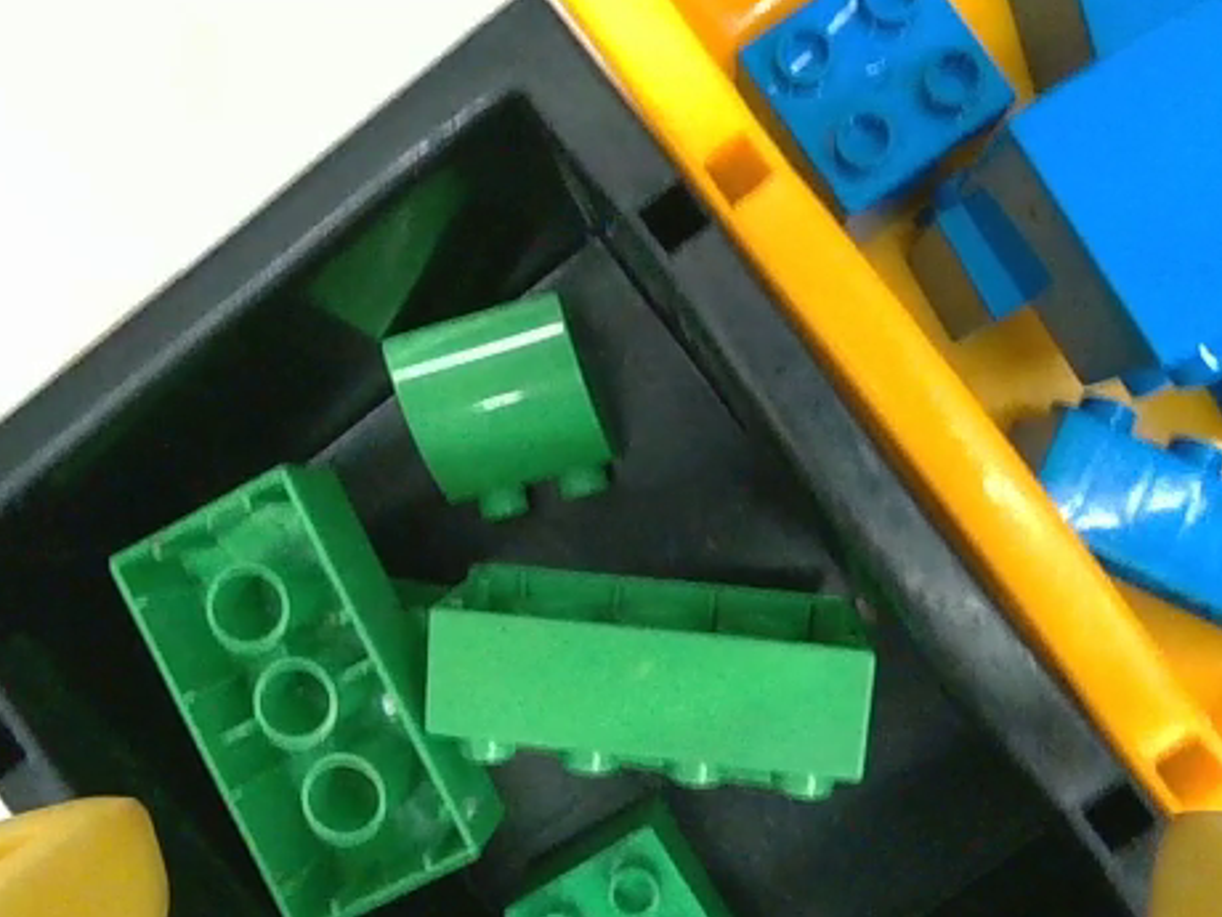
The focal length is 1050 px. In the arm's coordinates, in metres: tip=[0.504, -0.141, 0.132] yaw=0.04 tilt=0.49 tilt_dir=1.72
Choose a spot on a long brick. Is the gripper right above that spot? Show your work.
Long brick: at (654, 676)
Spot straight below the gripper: (678, 733)
Gap right in the image ≈ -0.004 m
Gap up in the image ≈ 0.008 m
Image right, in the arm's axes = (cos(yaw), sin(yaw)) = (cos(0.04), sin(0.04)) = (0.999, 0.040)
Image up, in the arm's axes = (-sin(yaw), cos(yaw)) = (-0.040, 0.999)
Move = gap right × image right + gap up × image up = -0.004 × (0.999, 0.040) + 0.008 × (-0.040, 0.999) = (-0.004, 0.008) m
Goal = tip + move = (0.504, -0.141) + (-0.004, 0.008) = (0.500, -0.133) m
Length of the move = √((-0.004)² + 0.008²) = 0.009 m
Lined up (within 0.02 m)? 0.009 < 0.02, so yes
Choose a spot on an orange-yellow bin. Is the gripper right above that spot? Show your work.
Orange-yellow bin: at (928, 471)
Spot straight below the gripper: (678, 733)
Gap right in the image ≈ 0.030 m
Gap up in the image ≈ 0.036 m
Image right, in the arm's axes = (cos(yaw), sin(yaw)) = (cos(0.04), sin(0.04)) = (0.999, 0.040)
Image up, in the arm's axes = (-sin(yaw), cos(yaw)) = (-0.040, 0.999)
Move = gap right × image right + gap up × image up = 0.030 × (0.999, 0.040) + 0.036 × (-0.040, 0.999) = (0.029, 0.037) m
Goal = tip + move = (0.504, -0.141) + (0.029, 0.037) = (0.533, -0.104) m
Length of the move = √(0.029² + 0.037²) = 0.047 m
Lined up (within 0.02 m)? 0.047 ≥ 0.02, so no
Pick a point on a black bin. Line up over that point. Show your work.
Black bin: at (216, 299)
Spot straight below the gripper: (678, 733)
Gap right in the image ≈ -0.059 m
Gap up in the image ≈ 0.058 m
Image right, in the arm's axes = (cos(yaw), sin(yaw)) = (cos(0.04), sin(0.04)) = (0.999, 0.040)
Image up, in the arm's axes = (-sin(yaw), cos(yaw)) = (-0.040, 0.999)
Move = gap right × image right + gap up × image up = -0.059 × (0.999, 0.040) + 0.058 × (-0.040, 0.999) = (-0.061, 0.056) m
Goal = tip + move = (0.504, -0.141) + (-0.061, 0.056) = (0.443, -0.085) m
Length of the move = √((-0.061)² + 0.056²) = 0.083 m
Lined up before the move (within 0.02 m)? 0.083 ≥ 0.02, so no
